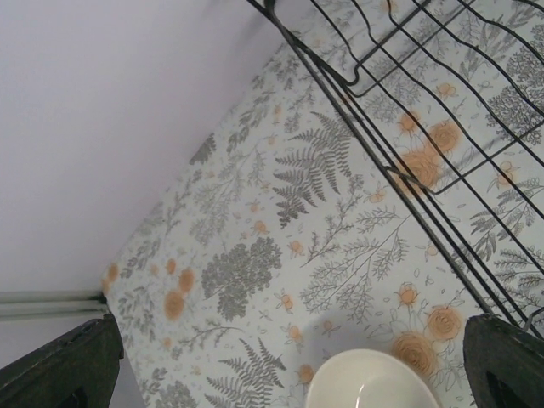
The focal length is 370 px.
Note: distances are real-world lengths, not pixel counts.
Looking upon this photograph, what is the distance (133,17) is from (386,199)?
31.3 cm

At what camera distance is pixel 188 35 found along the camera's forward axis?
414 mm

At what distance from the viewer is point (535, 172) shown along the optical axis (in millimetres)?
302

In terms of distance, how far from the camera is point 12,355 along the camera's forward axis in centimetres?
50.4

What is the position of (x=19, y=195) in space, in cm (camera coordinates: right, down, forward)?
(-29.8, -0.9, 43.9)

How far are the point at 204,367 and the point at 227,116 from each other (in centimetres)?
33.7

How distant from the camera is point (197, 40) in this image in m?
0.425

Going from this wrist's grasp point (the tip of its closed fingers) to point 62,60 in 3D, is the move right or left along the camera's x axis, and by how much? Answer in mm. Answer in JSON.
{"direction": "left", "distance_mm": 208}

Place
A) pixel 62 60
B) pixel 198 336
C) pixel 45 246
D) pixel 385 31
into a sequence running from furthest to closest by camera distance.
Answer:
pixel 45 246 → pixel 198 336 → pixel 385 31 → pixel 62 60

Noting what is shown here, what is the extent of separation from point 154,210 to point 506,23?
1.660ft

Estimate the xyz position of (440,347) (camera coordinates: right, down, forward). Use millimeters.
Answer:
(149, 127, 319)

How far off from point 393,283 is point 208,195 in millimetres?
279

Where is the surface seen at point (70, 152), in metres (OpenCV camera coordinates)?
(-0.236, -0.060, 0.437)

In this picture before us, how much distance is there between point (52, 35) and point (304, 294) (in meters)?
0.355

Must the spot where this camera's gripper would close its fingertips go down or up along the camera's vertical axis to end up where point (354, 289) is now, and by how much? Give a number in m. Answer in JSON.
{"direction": "down", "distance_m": 0.053}

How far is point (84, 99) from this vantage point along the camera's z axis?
40.0cm

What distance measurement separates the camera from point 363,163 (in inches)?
15.52

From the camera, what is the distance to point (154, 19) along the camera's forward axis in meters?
0.381

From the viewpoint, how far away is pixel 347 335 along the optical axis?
37.0 centimetres

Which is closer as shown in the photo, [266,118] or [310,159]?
[310,159]

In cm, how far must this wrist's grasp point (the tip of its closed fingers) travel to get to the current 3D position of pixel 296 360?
33.1

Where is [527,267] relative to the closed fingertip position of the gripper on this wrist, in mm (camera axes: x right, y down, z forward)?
(205, 18, 199)

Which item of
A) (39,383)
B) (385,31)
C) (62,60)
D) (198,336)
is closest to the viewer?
(39,383)

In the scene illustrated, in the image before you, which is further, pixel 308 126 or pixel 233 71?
pixel 233 71

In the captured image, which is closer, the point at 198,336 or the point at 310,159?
the point at 310,159

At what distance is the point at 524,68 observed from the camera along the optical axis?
0.321 metres

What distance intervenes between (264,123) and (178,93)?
0.114m
